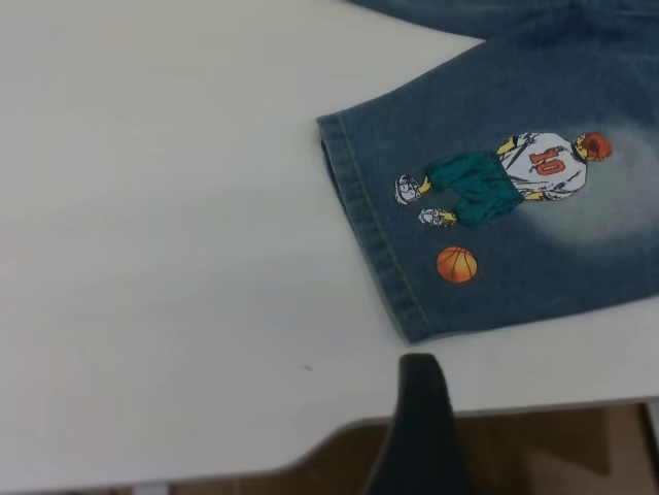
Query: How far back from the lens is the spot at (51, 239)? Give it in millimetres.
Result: 399 millimetres.
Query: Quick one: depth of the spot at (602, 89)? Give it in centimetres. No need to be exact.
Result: 43 centimetres.
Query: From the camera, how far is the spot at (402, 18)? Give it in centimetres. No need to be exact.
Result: 48 centimetres.
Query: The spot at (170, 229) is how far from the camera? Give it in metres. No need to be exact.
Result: 0.40 metres.
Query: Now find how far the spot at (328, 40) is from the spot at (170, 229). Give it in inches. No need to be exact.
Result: 7 inches.
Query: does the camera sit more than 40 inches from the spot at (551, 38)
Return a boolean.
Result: False
